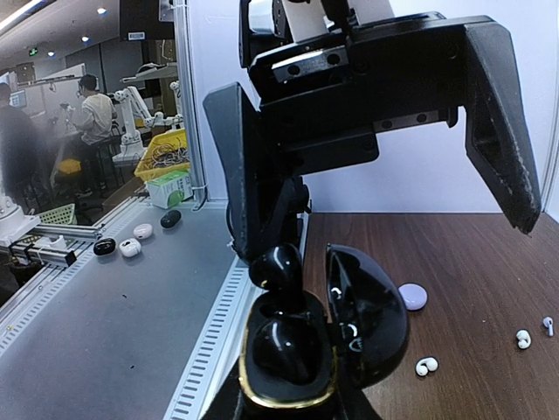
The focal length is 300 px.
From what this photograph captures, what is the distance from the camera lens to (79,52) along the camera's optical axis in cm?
322.6

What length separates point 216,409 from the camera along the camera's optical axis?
6.2cm

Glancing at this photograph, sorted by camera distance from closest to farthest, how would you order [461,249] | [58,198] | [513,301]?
[513,301] < [461,249] < [58,198]

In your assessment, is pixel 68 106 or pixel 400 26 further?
pixel 68 106

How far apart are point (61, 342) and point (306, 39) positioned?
510 mm

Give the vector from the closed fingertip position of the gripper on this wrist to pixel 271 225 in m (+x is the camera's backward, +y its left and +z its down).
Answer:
(-0.028, 0.007, -0.048)

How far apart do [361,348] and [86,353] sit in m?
0.433

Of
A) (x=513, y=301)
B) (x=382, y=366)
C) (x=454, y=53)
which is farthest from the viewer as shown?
(x=513, y=301)

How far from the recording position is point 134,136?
47.94 inches

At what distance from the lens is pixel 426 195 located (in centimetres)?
69.4

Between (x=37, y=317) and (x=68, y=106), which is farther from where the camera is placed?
(x=68, y=106)

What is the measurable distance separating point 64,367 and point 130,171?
1087 mm

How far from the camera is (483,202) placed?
0.674 m

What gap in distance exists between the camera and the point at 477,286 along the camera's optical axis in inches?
16.67

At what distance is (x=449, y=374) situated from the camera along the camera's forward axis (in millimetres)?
288

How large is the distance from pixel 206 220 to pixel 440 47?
0.663 metres

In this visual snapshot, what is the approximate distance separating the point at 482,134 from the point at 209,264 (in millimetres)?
503

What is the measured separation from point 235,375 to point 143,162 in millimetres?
1025

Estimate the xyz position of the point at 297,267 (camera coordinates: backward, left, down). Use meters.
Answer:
(-0.098, -0.005, 0.020)

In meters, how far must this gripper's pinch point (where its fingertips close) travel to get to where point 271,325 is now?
0.024

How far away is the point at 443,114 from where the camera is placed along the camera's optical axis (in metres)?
0.137

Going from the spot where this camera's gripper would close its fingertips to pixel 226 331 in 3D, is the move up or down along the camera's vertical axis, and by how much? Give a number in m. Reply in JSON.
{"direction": "down", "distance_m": 0.118}

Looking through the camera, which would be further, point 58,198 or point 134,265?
point 58,198

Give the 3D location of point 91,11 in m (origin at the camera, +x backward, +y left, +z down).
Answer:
(-2.974, 2.763, -2.811)

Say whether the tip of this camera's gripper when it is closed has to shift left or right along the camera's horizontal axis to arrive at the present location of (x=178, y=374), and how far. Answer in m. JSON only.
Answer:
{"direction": "left", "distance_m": 0.134}

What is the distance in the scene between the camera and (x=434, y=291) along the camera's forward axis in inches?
16.94

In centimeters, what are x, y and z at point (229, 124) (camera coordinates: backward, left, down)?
(-11.4, 2.2, -3.3)
